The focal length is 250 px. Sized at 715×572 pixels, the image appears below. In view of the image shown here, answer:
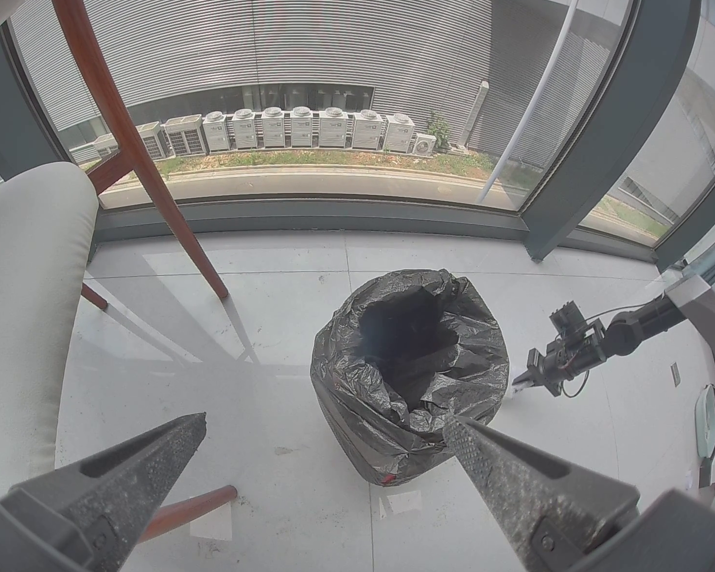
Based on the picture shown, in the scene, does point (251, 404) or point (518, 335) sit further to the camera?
point (518, 335)

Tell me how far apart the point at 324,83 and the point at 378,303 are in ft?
1.553

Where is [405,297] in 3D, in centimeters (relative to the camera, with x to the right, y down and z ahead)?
(6.2, 1.4, 32.8)

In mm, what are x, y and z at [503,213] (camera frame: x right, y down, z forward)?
(514, -251, 820)

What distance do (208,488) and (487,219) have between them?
1.009m

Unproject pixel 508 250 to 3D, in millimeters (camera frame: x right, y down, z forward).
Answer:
(510, -120, 799)

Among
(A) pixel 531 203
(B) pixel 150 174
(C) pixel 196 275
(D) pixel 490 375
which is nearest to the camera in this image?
(B) pixel 150 174

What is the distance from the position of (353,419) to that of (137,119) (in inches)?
29.42

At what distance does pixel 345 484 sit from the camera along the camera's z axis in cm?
38.9

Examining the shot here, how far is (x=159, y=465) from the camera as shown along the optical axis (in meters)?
0.051

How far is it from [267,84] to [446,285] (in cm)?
52.2

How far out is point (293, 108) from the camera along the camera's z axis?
482mm

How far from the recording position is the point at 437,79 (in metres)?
0.461

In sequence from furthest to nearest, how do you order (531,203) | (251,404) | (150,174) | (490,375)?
(531,203) → (251,404) → (490,375) → (150,174)

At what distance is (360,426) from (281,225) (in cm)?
55.6

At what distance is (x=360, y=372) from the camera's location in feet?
0.899

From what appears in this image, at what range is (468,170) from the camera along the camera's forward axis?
0.694 m

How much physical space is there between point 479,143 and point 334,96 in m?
0.402

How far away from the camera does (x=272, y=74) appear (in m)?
0.406

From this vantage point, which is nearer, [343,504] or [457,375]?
[457,375]

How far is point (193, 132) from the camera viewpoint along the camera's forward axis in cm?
46.4

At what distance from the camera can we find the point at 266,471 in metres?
0.372

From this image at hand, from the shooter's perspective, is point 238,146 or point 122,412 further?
point 238,146
